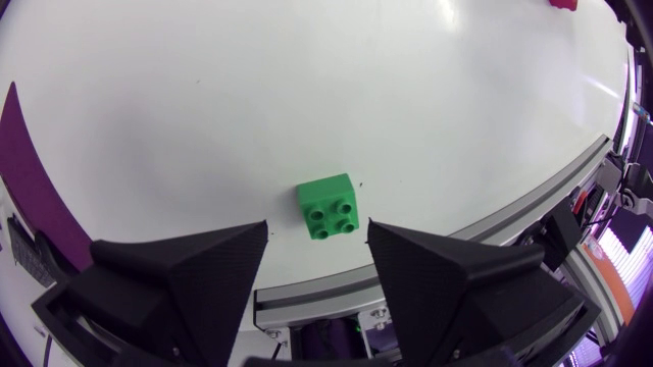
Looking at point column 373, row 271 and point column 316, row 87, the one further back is point column 373, row 271.
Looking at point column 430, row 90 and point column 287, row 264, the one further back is point column 287, row 264.
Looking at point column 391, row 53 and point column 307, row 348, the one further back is point column 307, row 348.
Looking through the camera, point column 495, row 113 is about 5.2 in away.
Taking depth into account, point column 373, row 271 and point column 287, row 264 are 3.1 in apart.
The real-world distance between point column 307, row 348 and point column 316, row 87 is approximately 8.0 in.
